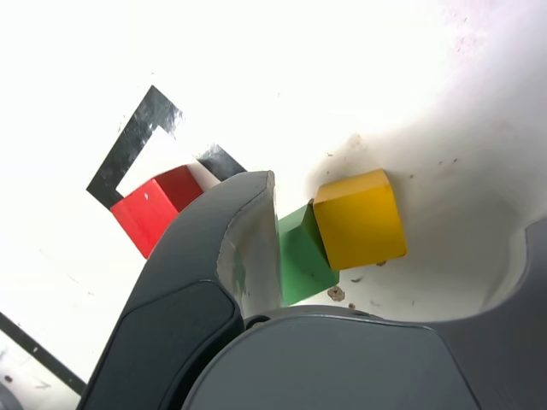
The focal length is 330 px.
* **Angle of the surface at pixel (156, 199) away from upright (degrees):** 87
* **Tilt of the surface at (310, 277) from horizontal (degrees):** 5
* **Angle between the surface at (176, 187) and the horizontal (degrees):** 89
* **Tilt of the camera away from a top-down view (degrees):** 21
